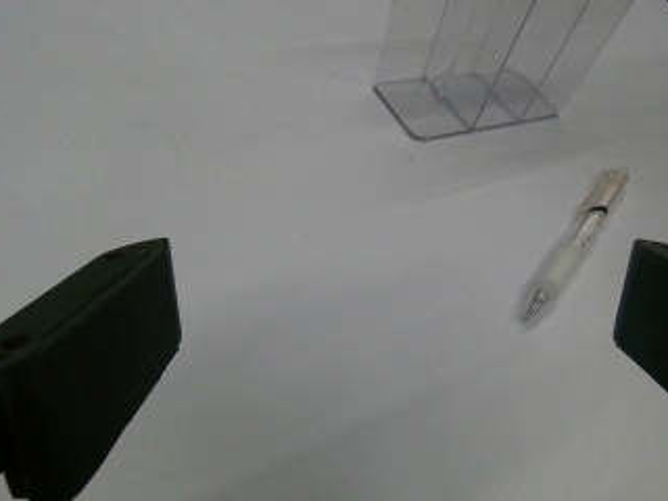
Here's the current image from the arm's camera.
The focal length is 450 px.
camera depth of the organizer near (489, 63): 24.2 cm.
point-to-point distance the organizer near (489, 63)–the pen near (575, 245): 10.9 cm.
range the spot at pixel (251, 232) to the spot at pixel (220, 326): 4.7 cm.
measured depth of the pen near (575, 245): 22.6 cm.
